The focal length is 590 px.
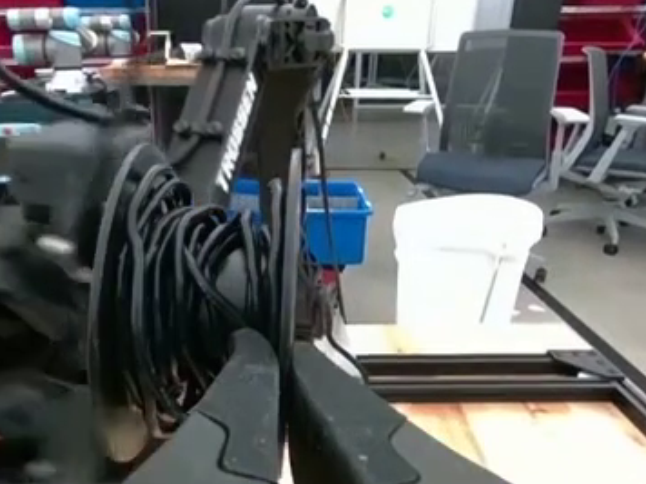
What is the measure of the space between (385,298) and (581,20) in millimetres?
2680

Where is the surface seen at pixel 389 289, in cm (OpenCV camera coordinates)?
(28.3, 21.3, 269.4)

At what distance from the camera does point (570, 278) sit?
3.035m

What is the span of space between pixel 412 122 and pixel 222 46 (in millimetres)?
5500

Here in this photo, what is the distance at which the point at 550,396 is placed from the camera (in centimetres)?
70.0

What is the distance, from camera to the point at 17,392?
201 mm

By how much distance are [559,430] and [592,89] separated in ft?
10.369

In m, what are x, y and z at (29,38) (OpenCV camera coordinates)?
(-1.155, -0.807, 2.183)

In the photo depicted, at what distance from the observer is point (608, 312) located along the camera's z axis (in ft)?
8.898

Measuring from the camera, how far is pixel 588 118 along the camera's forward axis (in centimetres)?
275.0

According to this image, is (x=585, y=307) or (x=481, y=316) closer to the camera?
(x=481, y=316)

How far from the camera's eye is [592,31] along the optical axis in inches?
164.91

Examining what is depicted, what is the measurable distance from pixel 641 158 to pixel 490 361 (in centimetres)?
318.5

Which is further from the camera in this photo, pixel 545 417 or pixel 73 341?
pixel 545 417

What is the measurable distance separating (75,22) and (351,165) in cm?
300.0

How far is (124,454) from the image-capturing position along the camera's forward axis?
12.3cm

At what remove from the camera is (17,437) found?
0.197m

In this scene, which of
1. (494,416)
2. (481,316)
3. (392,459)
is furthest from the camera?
(481,316)

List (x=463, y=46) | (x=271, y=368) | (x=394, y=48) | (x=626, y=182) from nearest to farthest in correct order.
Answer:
1. (x=271, y=368)
2. (x=463, y=46)
3. (x=626, y=182)
4. (x=394, y=48)

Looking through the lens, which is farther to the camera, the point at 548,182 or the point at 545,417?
the point at 548,182

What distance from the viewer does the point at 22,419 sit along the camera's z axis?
19.9cm

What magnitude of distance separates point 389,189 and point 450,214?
2.439 m

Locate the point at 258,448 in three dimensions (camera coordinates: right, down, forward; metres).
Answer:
(-0.007, 0.023, 0.064)
